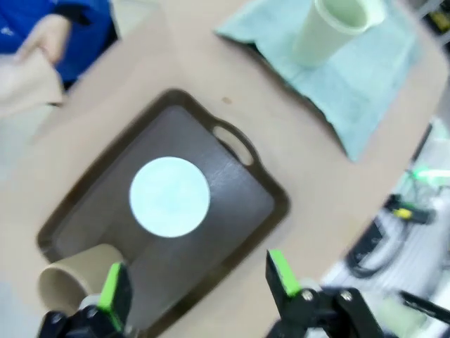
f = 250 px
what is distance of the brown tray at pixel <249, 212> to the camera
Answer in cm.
42.0 centimetres
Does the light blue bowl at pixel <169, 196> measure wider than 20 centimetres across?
nope
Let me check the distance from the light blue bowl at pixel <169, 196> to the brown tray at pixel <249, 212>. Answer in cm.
14.0 centimetres
